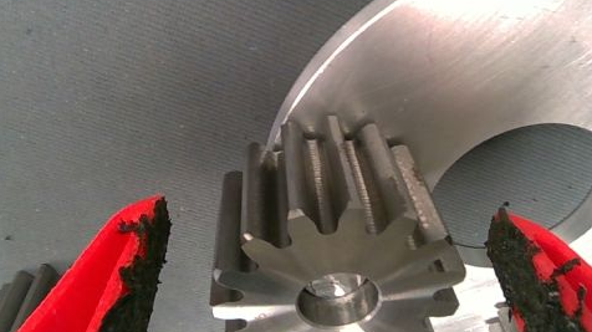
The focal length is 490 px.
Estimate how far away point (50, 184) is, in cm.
12.9
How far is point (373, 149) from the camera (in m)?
0.104
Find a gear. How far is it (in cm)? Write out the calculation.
Location: (337, 261)
Opposite edges: (218, 235), (459, 257)
Apparent size = √((459 - 218)² + (257 - 235)²) = 242 px
Real size ≈ 4.6 cm
Depth = focal length · real size / apparent size = 490 · 4.6 / 242 = 9.3 cm
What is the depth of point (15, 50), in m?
0.109
